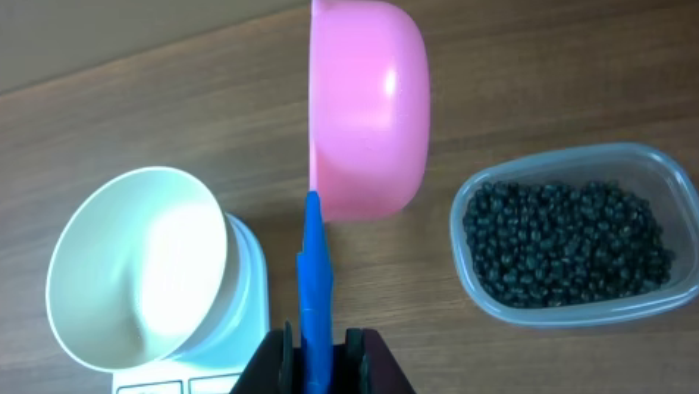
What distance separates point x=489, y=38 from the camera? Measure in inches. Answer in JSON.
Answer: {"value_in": 19.3}
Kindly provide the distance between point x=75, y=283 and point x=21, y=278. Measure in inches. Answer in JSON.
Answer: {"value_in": 7.1}
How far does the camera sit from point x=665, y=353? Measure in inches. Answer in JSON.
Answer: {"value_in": 14.2}
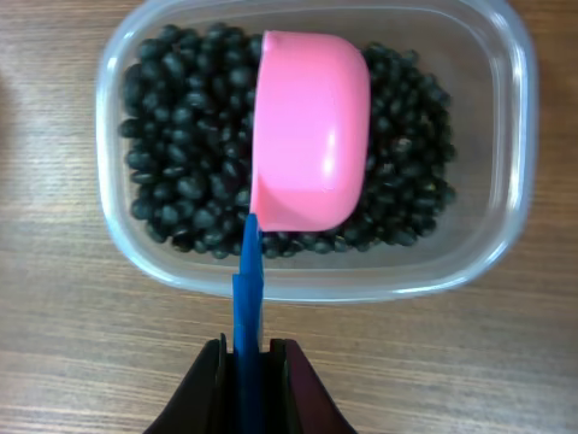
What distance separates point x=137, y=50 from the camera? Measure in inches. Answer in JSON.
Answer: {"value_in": 5.7}
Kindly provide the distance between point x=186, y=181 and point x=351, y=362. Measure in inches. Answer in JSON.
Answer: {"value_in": 5.6}
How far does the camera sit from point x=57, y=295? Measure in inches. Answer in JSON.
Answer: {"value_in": 8.9}
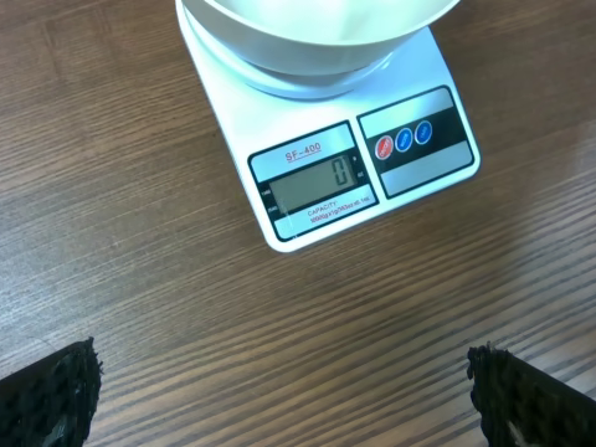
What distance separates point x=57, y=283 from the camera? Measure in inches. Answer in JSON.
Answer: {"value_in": 9.2}
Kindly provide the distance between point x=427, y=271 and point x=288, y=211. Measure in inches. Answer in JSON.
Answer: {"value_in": 4.1}
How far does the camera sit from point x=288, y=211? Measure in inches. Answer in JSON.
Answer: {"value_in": 9.4}
